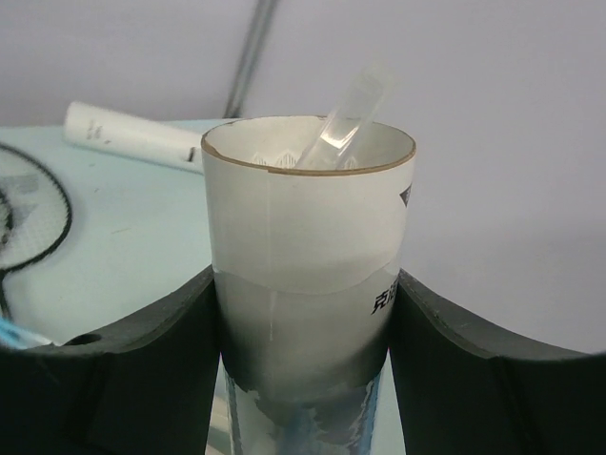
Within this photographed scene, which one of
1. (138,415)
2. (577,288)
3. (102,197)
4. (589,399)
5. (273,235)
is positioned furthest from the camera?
(102,197)

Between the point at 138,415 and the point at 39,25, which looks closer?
the point at 138,415

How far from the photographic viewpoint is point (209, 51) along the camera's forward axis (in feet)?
2.43

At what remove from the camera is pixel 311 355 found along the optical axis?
4.24 inches

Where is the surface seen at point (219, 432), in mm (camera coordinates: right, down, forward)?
(-85, 209, 377)

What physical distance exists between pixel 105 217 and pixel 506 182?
559 millimetres

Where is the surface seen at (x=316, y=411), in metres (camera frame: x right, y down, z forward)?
(0.004, 0.060, 0.120)

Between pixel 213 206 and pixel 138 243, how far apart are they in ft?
1.50

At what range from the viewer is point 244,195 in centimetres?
8.9

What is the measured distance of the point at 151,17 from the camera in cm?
63.0

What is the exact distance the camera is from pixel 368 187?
8.8 cm

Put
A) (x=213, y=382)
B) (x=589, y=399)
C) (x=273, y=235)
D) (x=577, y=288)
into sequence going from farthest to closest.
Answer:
(x=577, y=288), (x=213, y=382), (x=273, y=235), (x=589, y=399)

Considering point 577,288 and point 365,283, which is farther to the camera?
point 577,288

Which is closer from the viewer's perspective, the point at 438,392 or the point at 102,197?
the point at 438,392

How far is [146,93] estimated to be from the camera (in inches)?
28.36

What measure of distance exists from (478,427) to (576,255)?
0.52 metres

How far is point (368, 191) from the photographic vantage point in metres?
0.09

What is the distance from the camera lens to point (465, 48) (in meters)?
0.51

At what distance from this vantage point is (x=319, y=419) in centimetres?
12.2

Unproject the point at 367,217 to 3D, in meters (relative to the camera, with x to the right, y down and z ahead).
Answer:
(0.016, -0.003, 0.091)

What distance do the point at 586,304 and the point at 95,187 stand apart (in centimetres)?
69.7

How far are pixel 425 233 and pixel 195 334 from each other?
1.852 feet

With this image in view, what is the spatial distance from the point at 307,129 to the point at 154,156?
0.54 meters
